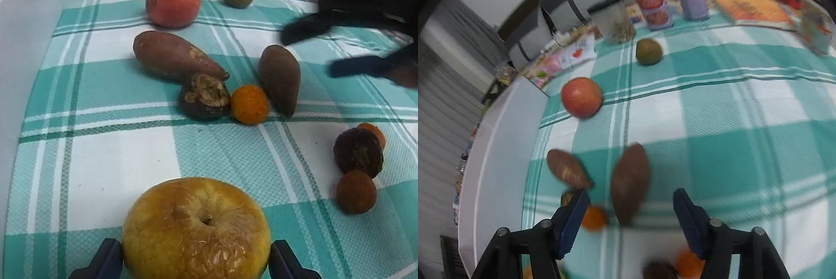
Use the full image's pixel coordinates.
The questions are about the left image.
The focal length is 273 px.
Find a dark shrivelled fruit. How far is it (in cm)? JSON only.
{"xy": [205, 95], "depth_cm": 19.9}
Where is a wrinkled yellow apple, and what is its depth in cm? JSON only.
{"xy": [197, 249], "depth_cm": 9.8}
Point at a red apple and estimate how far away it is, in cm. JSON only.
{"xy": [173, 2], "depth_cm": 26.1}
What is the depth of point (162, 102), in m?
0.22
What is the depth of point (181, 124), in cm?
20.7
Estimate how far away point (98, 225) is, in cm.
15.5
